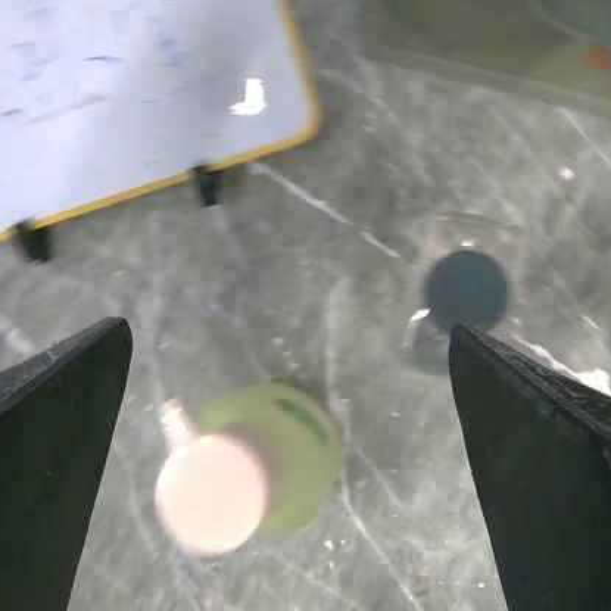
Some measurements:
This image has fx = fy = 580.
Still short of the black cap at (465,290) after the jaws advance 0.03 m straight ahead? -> yes
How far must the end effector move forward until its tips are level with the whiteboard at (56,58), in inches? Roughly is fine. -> Still 11 in.
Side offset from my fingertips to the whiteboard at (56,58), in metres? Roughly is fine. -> Around 0.17 m to the left.
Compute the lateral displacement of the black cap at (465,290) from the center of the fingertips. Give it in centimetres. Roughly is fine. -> It comes to 7 cm to the right.
